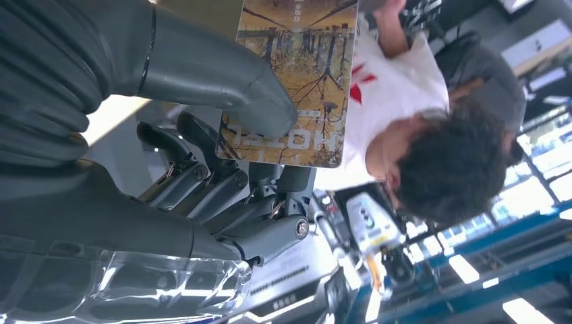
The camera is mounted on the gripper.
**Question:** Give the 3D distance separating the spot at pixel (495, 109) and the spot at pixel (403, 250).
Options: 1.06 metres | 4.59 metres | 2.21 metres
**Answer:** 1.06 metres

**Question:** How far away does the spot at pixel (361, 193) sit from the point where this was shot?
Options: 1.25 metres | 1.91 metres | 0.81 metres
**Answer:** 1.91 metres

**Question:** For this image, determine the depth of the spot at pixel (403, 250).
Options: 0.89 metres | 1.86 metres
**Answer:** 1.86 metres

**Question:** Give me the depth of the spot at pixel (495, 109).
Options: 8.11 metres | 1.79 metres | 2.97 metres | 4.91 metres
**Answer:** 1.79 metres

